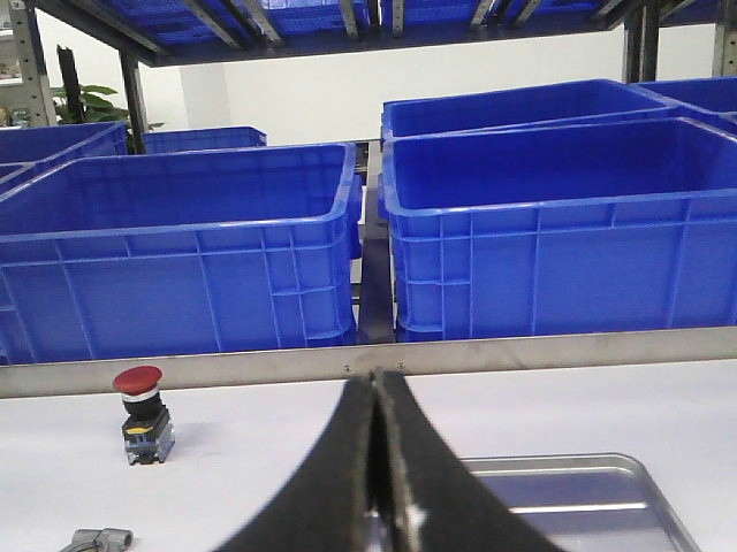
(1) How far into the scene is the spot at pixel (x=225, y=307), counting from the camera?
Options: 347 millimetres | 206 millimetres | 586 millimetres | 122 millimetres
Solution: 586 millimetres
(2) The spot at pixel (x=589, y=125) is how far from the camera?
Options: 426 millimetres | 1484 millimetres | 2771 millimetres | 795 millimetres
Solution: 795 millimetres
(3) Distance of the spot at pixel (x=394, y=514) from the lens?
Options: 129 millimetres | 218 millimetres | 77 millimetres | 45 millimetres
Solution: 77 millimetres
